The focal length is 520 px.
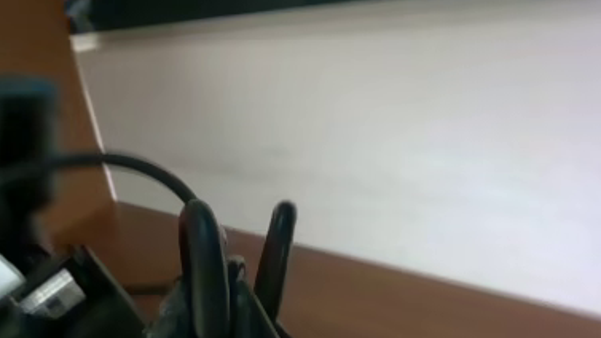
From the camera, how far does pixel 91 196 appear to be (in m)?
1.133

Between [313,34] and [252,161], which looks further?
[252,161]

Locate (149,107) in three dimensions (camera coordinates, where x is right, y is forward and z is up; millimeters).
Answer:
(-300, 989, 121)

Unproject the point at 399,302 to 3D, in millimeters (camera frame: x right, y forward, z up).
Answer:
(130, 751, -179)

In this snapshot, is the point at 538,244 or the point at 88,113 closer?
the point at 538,244

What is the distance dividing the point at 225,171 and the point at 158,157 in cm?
18.0

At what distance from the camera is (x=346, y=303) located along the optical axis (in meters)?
0.758

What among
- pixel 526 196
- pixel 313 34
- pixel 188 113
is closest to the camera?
pixel 526 196

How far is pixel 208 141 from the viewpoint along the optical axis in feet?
3.064

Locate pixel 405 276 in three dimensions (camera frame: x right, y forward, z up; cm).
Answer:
(14.8, 80.1, -15.4)

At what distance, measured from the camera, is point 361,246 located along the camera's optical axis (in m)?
0.842

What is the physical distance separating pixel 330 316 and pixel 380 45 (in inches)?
14.52

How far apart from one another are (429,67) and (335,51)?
13.0cm

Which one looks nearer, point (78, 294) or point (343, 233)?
point (78, 294)

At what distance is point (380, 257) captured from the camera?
82.9 centimetres

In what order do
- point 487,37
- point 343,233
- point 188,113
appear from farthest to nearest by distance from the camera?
point 188,113, point 343,233, point 487,37

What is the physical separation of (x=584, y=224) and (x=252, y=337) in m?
0.663

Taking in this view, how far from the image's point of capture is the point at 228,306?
0.081 metres

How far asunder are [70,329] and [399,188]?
618 mm

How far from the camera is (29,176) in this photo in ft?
0.704

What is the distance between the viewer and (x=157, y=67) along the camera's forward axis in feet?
3.053

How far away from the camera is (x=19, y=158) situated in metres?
0.211

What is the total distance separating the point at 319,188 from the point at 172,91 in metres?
0.329
